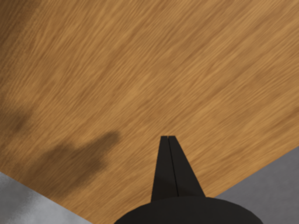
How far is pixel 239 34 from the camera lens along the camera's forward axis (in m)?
0.22

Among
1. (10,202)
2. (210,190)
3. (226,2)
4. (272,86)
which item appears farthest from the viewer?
(10,202)

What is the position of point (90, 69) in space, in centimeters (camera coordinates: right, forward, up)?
(-7.7, 24.2, 5.6)

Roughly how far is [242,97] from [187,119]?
3.18 inches

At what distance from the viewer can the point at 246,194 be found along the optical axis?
1.53 m

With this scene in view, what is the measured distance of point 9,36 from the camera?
0.742 ft

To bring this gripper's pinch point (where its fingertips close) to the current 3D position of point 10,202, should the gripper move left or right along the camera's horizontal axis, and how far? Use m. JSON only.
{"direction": "left", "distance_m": 0.310}

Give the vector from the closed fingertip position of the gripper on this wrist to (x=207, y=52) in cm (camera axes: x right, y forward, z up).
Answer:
(5.4, 5.2, 10.2)

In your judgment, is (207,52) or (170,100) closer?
(207,52)

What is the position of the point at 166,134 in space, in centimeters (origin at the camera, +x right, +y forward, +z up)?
(2.6, 28.3, -3.3)

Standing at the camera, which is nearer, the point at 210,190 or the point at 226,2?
the point at 226,2

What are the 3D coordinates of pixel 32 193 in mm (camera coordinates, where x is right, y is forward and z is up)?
(-272, 432, -191)

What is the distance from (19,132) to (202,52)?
0.29 meters

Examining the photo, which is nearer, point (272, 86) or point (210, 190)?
point (272, 86)

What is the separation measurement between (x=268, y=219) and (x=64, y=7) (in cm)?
215.6

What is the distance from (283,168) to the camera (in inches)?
55.34

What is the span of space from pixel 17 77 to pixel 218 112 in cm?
27.8

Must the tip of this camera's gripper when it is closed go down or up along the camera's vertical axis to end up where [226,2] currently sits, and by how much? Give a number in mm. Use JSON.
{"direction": "up", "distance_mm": 151}

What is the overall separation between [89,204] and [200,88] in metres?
0.30

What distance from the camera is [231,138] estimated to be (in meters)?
0.28

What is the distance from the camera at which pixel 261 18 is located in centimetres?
21.3

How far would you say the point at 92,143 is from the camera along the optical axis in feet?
0.96

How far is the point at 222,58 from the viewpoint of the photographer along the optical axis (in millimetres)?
233

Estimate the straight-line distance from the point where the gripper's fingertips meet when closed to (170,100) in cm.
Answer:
9.3

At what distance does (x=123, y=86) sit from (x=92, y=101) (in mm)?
51

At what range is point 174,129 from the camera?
280mm

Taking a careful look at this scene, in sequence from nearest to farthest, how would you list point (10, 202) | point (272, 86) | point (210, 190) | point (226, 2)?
point (226, 2) → point (272, 86) → point (210, 190) → point (10, 202)
